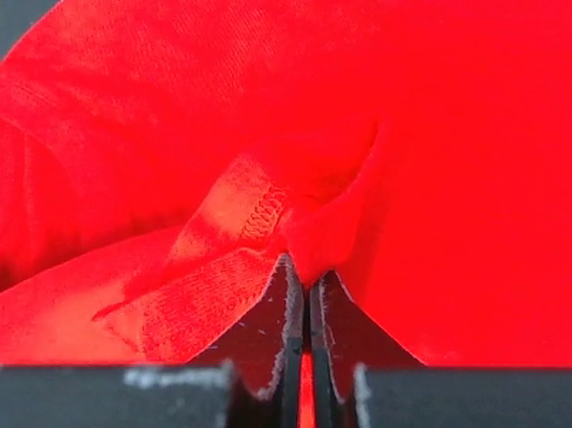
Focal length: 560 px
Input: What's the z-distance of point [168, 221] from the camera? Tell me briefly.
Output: Somewhere near 24.4 cm.
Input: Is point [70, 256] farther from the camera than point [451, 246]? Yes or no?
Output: yes
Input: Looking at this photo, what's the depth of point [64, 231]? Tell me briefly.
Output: About 26.2 cm.
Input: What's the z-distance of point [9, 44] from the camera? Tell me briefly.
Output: It's 27.1 cm away.
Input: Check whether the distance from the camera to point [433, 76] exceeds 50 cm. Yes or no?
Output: no
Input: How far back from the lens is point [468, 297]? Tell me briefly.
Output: Approximately 20.5 cm.
